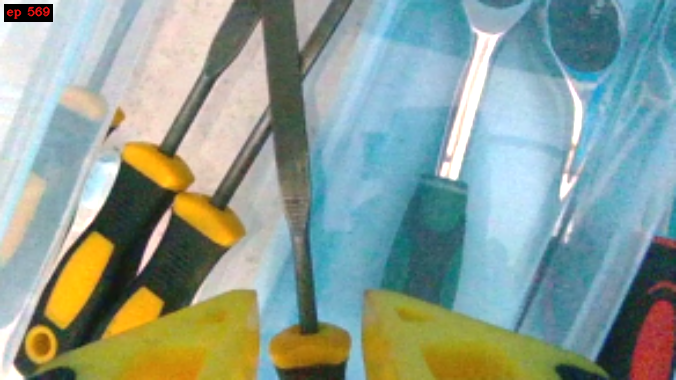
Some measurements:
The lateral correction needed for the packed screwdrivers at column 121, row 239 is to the left.
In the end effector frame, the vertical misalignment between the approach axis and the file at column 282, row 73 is 0.040 meters up.
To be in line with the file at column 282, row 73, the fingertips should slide 0.005 meters to the left.
